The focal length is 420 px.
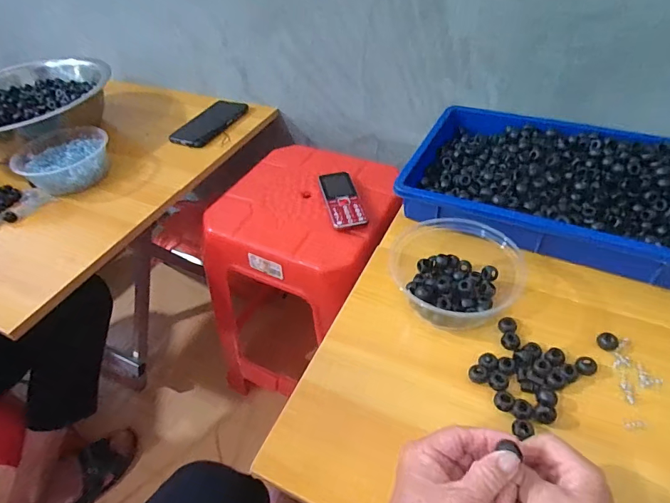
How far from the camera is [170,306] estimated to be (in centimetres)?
189.2

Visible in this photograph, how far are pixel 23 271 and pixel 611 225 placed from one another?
92.4 cm

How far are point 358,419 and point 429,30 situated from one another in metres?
0.57

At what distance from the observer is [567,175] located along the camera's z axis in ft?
1.74

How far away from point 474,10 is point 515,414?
0.54m

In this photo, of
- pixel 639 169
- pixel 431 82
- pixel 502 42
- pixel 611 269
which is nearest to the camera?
pixel 611 269

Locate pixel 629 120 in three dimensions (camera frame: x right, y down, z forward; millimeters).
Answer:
(411, -182, 581)

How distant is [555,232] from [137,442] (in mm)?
919

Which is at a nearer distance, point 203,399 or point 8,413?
point 8,413

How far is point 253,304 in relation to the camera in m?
1.04

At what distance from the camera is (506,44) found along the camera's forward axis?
23.54 inches

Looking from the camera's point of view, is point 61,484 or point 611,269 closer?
point 611,269

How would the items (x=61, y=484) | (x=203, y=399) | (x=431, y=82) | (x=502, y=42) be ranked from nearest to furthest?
(x=502, y=42) → (x=431, y=82) → (x=61, y=484) → (x=203, y=399)

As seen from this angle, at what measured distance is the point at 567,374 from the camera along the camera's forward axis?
387 millimetres

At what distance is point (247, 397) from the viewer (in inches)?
37.06

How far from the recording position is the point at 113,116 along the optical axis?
831mm

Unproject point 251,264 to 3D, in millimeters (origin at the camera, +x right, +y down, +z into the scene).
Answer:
(-127, 20, 634)

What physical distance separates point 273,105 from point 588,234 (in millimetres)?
638

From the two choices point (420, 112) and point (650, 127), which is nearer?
point (650, 127)

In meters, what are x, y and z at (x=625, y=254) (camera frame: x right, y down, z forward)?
(0.321, 0.004, 0.460)

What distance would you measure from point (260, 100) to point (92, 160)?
350 mm

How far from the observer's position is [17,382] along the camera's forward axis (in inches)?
27.64

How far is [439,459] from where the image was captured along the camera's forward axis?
0.29m
